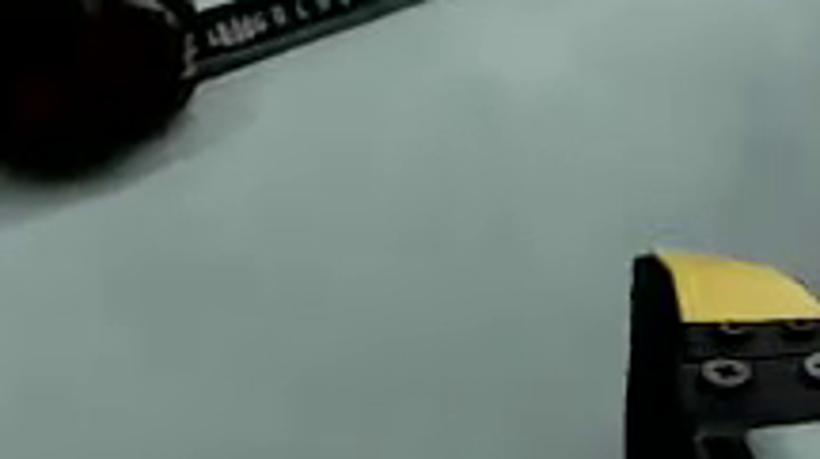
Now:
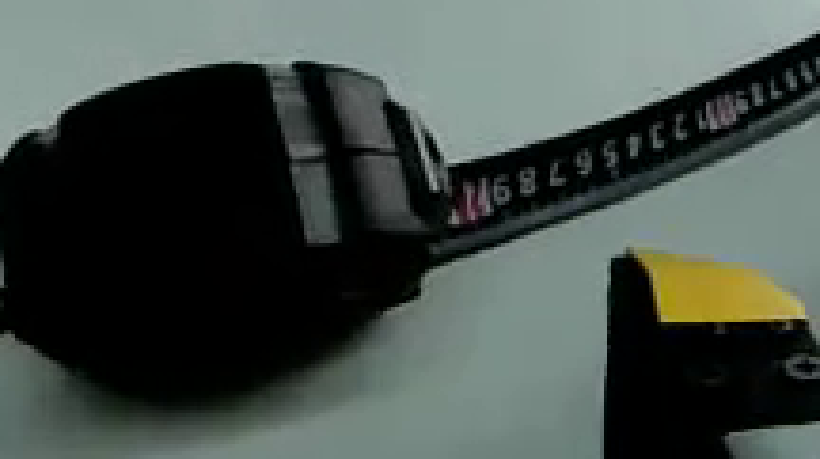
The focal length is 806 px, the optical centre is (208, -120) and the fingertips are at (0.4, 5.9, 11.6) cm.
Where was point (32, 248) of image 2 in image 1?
out of view
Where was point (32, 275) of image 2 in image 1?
out of view
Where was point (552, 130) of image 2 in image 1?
out of view
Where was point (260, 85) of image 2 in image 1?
out of view
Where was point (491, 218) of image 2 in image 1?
[251, 41]
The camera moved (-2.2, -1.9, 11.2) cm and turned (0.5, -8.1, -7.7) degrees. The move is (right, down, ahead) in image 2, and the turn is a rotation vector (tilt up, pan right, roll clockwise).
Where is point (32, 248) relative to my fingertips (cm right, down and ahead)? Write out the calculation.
In image 1: out of view, so can't triangulate
Estimated depth: about 12.8 cm
Right of the camera: about -3.1 cm
Down from the camera: about 6.4 cm
Offset = (right, down, depth) - fingertips = (-3.1, 6.4, 12.8) - (0.4, 5.9, 11.6) = (-3.5, 0.5, 1.2) cm
Between the fingers? maybe
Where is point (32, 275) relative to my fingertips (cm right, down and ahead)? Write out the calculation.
In image 1: out of view, so can't triangulate
Estimated depth: about 12.8 cm
Right of the camera: about -3.1 cm
Down from the camera: about 7.0 cm
Offset = (right, down, depth) - fingertips = (-3.1, 7.0, 12.8) - (0.4, 5.9, 11.6) = (-3.5, 1.1, 1.2) cm
Between the fingers? maybe
